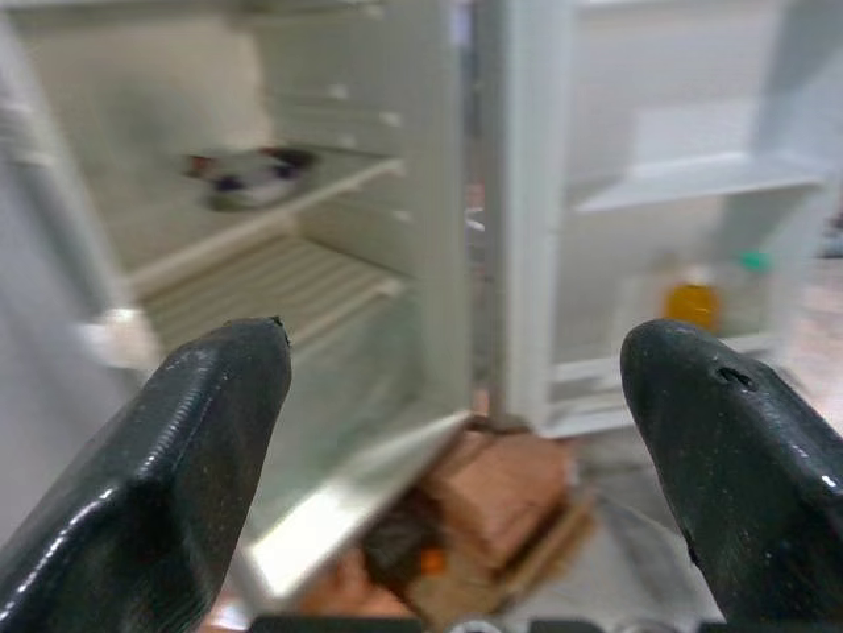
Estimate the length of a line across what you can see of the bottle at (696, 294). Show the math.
Physical size ≈ 6.9 cm
Edge pixels: (673, 287), (719, 302)
Size in pixels = sqrt((719 - 673)^2 + (302 - 287)^2) = 48 px
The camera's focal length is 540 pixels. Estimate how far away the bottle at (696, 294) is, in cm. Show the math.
Depth = focal length * physical size / size in pixels = 540 * 6.9 / 48 = 77.6 cm
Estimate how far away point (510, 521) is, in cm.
81.7
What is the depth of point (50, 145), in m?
0.294
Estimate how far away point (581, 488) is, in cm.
100.1
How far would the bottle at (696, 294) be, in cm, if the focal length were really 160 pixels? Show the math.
Depth = focal length * physical size / size in pixels = 160 * 6.9 / 48 = 23.0 cm
